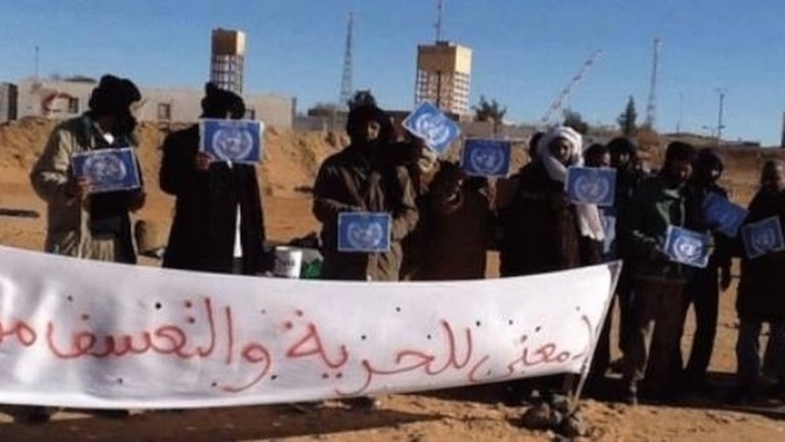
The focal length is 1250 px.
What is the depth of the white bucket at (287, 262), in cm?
928.9
